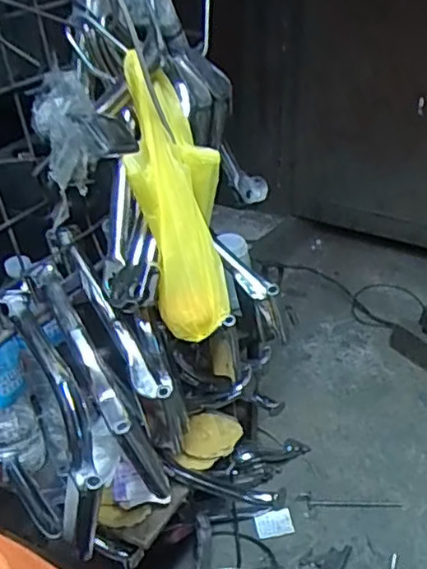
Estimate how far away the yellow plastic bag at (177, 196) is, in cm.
65.9
